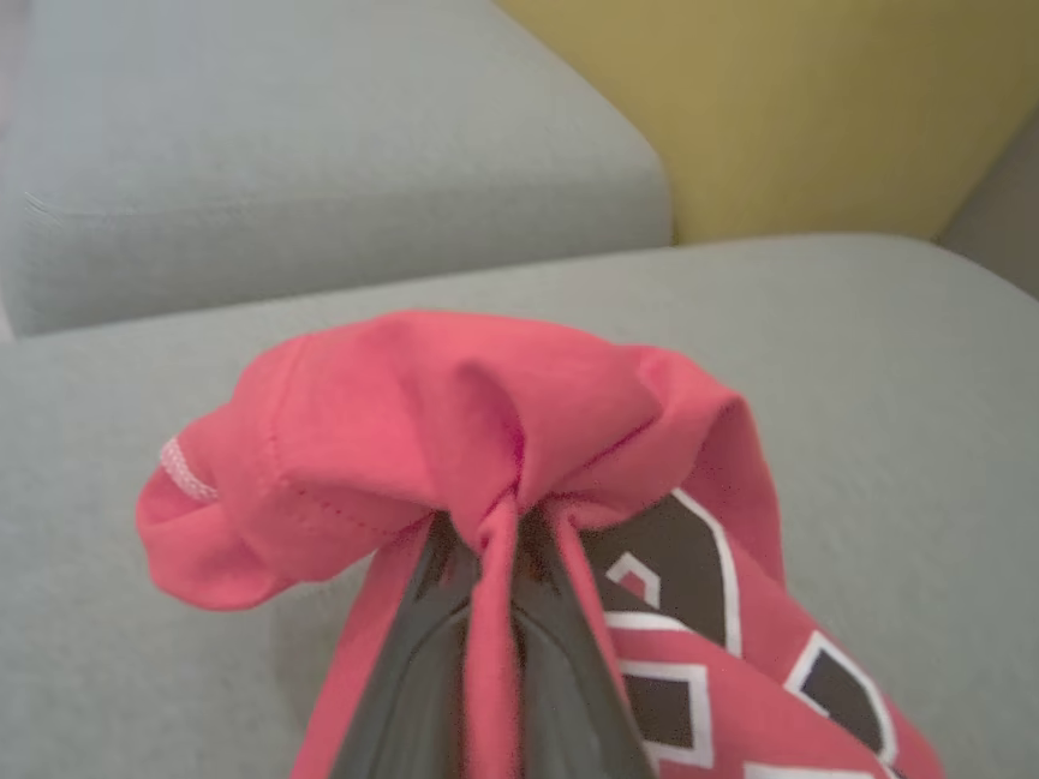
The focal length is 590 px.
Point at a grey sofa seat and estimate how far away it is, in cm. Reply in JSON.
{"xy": [270, 148], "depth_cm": 40.1}
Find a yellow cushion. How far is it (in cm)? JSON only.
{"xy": [808, 73], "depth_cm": 43.9}
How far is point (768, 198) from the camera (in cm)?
53.5
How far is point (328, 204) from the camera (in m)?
0.38
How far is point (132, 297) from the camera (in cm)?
36.5
